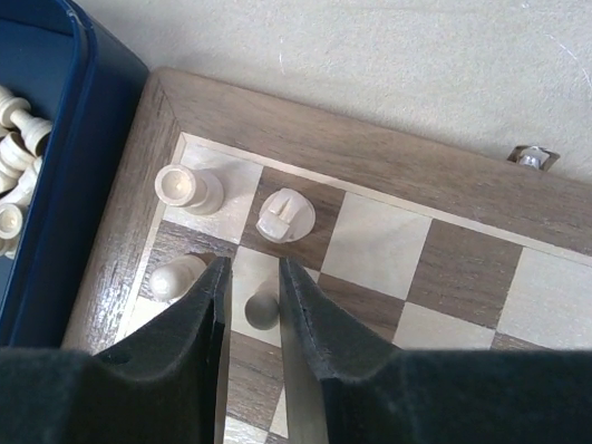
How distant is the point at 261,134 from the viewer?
0.174m

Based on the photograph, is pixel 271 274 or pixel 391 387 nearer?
pixel 391 387

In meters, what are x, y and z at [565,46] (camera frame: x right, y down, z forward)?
(0.102, -0.067, 0.190)

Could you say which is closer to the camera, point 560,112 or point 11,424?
point 11,424

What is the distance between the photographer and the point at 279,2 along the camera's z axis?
200 millimetres

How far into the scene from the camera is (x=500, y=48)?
0.192 meters

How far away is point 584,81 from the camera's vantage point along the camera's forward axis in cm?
19.0

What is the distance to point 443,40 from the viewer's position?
0.638 feet

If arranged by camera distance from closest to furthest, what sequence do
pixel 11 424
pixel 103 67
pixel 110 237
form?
pixel 11 424, pixel 103 67, pixel 110 237

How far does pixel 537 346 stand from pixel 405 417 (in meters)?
0.147

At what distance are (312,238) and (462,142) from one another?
0.237ft

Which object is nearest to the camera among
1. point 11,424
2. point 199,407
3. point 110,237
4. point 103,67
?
point 11,424

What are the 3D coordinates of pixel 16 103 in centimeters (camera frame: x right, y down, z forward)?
(-11.9, -5.0, 19.5)

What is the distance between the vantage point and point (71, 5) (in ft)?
0.492

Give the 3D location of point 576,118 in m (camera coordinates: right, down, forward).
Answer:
(0.105, -0.039, 0.189)

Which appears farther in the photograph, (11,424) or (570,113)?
(570,113)

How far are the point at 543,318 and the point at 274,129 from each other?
110 millimetres

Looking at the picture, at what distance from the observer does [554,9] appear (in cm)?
19.1

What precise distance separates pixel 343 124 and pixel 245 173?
3.9 centimetres

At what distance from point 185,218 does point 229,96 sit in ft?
0.155

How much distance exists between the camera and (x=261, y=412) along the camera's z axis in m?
0.172

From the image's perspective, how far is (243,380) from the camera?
6.79 inches

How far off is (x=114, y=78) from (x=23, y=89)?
0.072 metres
